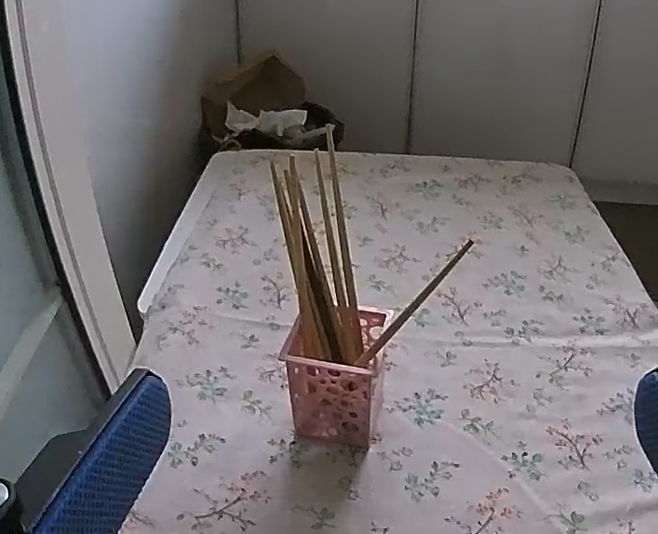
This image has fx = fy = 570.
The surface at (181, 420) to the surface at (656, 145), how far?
Somewhere around 1262 mm.
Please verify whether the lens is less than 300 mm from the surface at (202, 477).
no
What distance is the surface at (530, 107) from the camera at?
Roughly 1221 mm.
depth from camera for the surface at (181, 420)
The depth is 506 mm.
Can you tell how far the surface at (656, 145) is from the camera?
Its depth is about 1226 mm.
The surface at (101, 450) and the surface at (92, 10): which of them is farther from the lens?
It would be the surface at (92, 10).
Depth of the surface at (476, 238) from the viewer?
730 mm, roughly.
